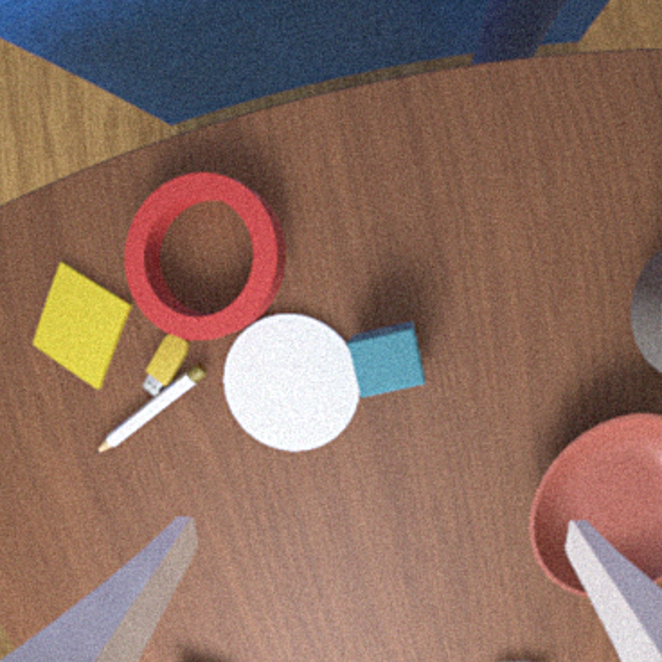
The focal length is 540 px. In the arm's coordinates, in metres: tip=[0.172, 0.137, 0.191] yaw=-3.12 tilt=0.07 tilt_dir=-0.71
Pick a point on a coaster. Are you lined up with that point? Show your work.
Coaster: pixel (292, 382)
Where the gripper would land: (401, 374)
Gap right in the picture ≈ -0.071 m
Gap up in the picture ≈ -0.012 m
Picture right, in the arm's axes = (cos(yaw), sin(yaw)) = (cos(-3.12), sin(-3.12)) = (-1.000, -0.022)
Picture up, in the arm's axes = (-sin(yaw), cos(yaw)) = (0.022, -1.000)
Move = gap right * picture right + gap up * picture up = -0.071 * (-1.000, -0.022) + (-0.012) * (0.022, -1.000) = (0.071, 0.014) m
Target = tip + move = (0.172, 0.137) + (0.071, 0.014) = (0.243, 0.151) m
Length of the move = sqrt(0.071^2 + 0.014^2) = 0.072 m
Lined up (within 0.02 m)? 0.072 >= 0.02, so no
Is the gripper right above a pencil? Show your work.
Pencil: pixel (155, 405)
Where the gripper would land: (401, 374)
Gap right in the picture ≈ -0.170 m
Gap up in the picture ≈ -0.031 m
Picture right, in the arm's axes = (cos(yaw), sin(yaw)) = (cos(-3.12), sin(-3.12)) = (-1.000, -0.022)
Picture up, in the arm's axes = (-sin(yaw), cos(yaw)) = (0.022, -1.000)
Move = gap right * picture right + gap up * picture up = -0.170 * (-1.000, -0.022) + (-0.031) * (0.022, -1.000) = (0.169, 0.035) m
Target = tip + move = (0.172, 0.137) + (0.169, 0.035) = (0.341, 0.172) m
Length of the move = sqrt(0.169^2 + 0.035^2) = 0.173 m
Lined up (within 0.02 m)? 0.173 >= 0.02, so no
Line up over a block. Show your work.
Block: pixel (387, 358)
Where the gripper would land: (401, 374)
Gap right in the picture ≈ -0.008 m
Gap up in the picture ≈ 0.009 m
Picture right, in the arm's axes = (cos(yaw), sin(yaw)) = (cos(-3.12), sin(-3.12)) = (-1.000, -0.022)
Picture up, in the arm's axes = (-sin(yaw), cos(yaw)) = (0.022, -1.000)
Move = gap right * picture right + gap up * picture up = -0.008 * (-1.000, -0.022) + 0.009 * (0.022, -1.000) = (0.008, -0.009) m
Target = tip + move = (0.172, 0.137) + (0.008, -0.009) = (0.180, 0.128) m
Length of the move = sqrt(0.008^2 + (-0.009)^2) = 0.012 m
Lined up already (within 0.02 m)? 0.012 < 0.02, so yes
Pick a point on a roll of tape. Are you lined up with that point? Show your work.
Roll of tape: pixel (150, 247)
Where the gripper would land: (401, 374)
Gap right in the picture ≈ -0.165 m
Gap up in the picture ≈ 0.077 m
Picture right, in the arm's axes = (cos(yaw), sin(yaw)) = (cos(-3.12), sin(-3.12)) = (-1.000, -0.022)
Picture up, in the arm's axes = (-sin(yaw), cos(yaw)) = (0.022, -1.000)
Move = gap right * picture right + gap up * picture up = -0.165 * (-1.000, -0.022) + 0.077 * (0.022, -1.000) = (0.167, -0.073) m
Target = tip + move = (0.172, 0.137) + (0.167, -0.073) = (0.339, 0.064) m
Length of the move = sqrt(0.167^2 + (-0.073)^2) = 0.182 m
Lined up (within 0.02 m)? 0.182 >= 0.02, so no
